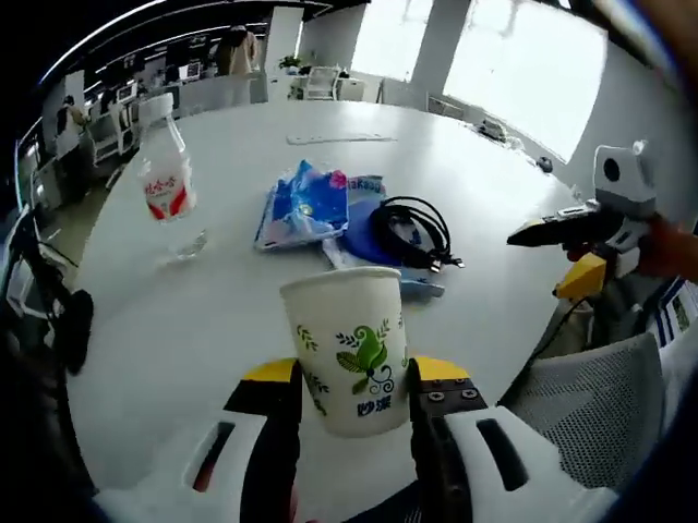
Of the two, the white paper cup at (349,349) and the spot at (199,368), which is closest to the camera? the white paper cup at (349,349)
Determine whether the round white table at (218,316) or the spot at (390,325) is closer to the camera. the spot at (390,325)
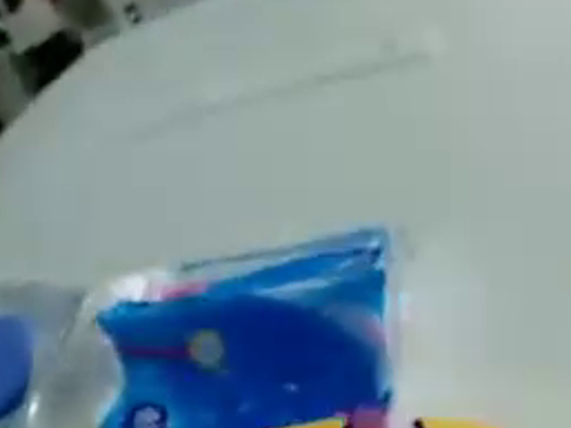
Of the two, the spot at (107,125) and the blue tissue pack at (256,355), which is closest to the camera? the blue tissue pack at (256,355)
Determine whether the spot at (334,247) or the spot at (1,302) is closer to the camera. the spot at (334,247)
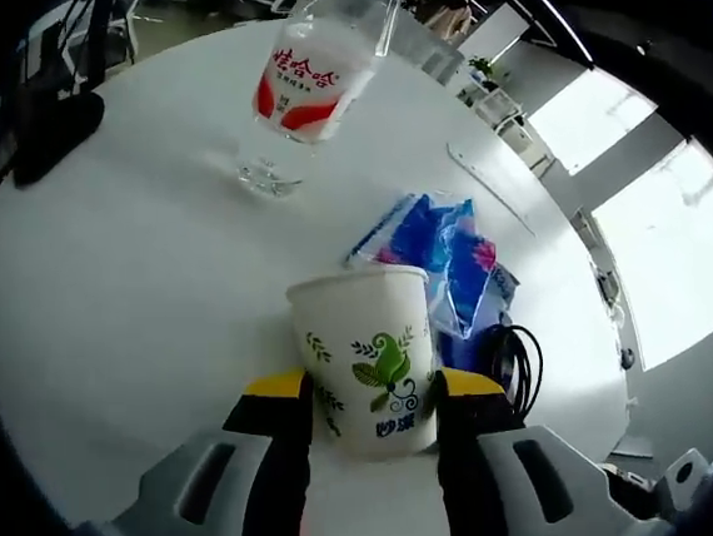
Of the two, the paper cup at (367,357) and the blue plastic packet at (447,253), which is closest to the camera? the paper cup
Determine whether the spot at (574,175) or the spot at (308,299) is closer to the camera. the spot at (308,299)
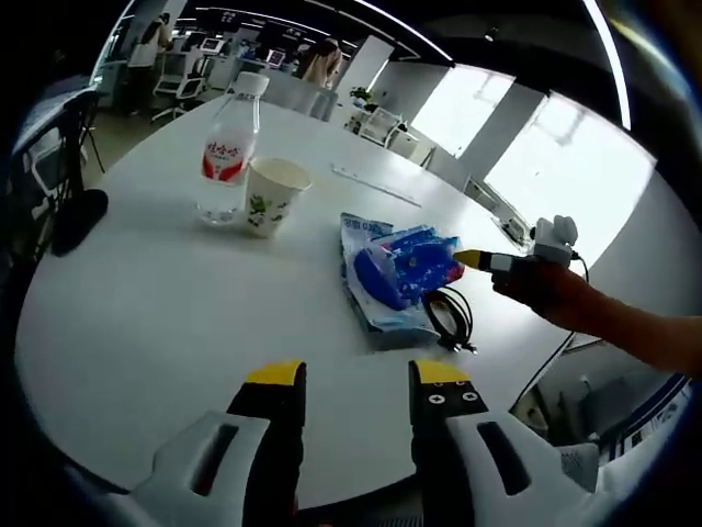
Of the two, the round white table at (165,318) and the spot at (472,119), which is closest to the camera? the round white table at (165,318)
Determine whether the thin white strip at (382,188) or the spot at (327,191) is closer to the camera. the spot at (327,191)
